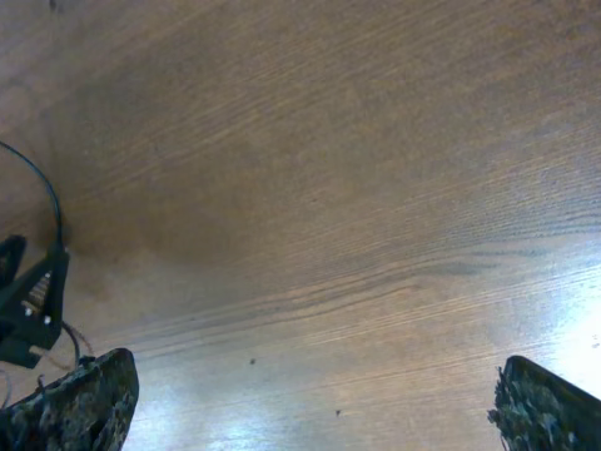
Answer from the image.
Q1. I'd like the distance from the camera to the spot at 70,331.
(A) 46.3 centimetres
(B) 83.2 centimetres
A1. A

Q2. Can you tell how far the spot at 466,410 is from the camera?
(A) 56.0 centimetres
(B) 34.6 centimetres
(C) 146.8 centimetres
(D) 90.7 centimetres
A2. B

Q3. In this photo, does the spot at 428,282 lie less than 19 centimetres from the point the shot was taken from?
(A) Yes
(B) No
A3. B

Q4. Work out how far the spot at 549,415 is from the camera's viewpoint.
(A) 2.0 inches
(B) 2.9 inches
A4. B

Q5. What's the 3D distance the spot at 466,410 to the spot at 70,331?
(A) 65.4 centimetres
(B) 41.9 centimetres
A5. B

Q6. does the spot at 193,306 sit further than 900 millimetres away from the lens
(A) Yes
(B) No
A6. B

